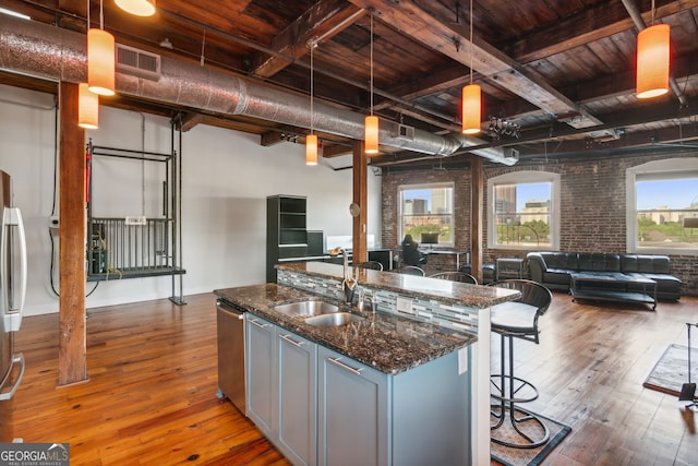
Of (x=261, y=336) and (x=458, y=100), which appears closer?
(x=261, y=336)

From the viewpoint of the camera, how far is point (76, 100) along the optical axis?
9.46ft

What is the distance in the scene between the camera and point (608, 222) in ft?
23.3

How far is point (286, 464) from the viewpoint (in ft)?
6.59

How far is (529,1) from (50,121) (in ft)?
19.7

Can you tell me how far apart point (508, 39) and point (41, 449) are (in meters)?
4.34

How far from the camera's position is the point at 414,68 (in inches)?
144

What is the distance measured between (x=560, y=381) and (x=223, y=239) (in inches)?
228

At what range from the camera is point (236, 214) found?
696 centimetres

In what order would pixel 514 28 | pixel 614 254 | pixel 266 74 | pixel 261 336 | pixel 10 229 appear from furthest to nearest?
pixel 614 254
pixel 266 74
pixel 514 28
pixel 261 336
pixel 10 229

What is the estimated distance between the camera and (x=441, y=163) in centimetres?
846

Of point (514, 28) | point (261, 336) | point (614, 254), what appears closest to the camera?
point (261, 336)

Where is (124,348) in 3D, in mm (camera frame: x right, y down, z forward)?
(-2364, 1220, 3727)

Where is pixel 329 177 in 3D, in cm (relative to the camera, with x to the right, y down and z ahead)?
(-46, -134, 850)

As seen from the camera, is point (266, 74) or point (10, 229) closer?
point (10, 229)

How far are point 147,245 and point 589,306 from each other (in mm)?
7361

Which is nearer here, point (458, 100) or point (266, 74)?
point (266, 74)

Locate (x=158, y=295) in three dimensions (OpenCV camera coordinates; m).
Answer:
(-3.25, 1.06, 6.04)

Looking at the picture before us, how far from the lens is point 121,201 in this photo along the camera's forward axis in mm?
5598

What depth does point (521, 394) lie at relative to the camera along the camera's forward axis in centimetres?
282

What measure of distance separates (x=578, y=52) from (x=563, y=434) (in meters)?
3.30

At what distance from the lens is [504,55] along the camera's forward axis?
9.58ft

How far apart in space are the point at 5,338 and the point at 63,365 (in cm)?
173
